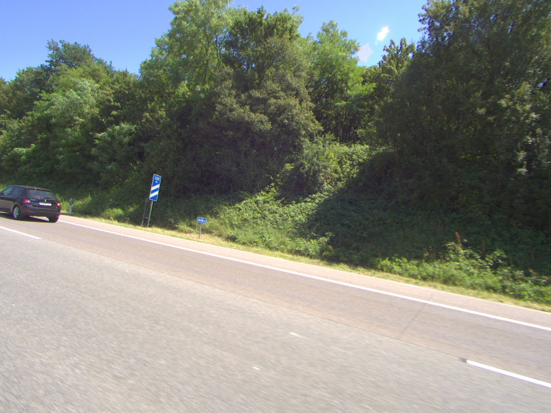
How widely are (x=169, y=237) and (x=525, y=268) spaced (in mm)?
14521

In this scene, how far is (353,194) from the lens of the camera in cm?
1990

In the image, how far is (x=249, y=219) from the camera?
19.4 metres

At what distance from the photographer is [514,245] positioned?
13.9 m

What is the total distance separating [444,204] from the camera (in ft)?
54.3

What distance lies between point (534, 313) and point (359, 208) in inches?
410

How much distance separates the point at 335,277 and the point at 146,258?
18.2ft

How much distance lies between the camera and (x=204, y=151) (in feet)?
76.4

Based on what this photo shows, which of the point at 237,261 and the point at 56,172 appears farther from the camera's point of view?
the point at 56,172

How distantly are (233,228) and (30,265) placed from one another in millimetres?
13351

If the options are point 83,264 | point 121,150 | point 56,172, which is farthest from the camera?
point 56,172

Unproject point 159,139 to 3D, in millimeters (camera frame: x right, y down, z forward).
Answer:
(-9872, -5458, 28878)

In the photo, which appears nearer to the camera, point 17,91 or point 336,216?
point 336,216

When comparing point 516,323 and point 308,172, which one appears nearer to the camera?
point 516,323

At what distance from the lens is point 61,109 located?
30.1 m

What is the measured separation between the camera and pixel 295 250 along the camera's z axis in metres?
15.6

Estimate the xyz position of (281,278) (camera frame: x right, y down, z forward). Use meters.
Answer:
(0.15, 1.82, 8.83)

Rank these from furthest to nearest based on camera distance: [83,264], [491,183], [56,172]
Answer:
1. [56,172]
2. [491,183]
3. [83,264]

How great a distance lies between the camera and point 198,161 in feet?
77.4

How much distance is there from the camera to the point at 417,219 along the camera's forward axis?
1654 cm

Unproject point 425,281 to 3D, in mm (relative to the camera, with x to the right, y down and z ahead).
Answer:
(5517, 2661, 12601)

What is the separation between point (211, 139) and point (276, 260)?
14834 millimetres

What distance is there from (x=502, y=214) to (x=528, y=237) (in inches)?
57.3
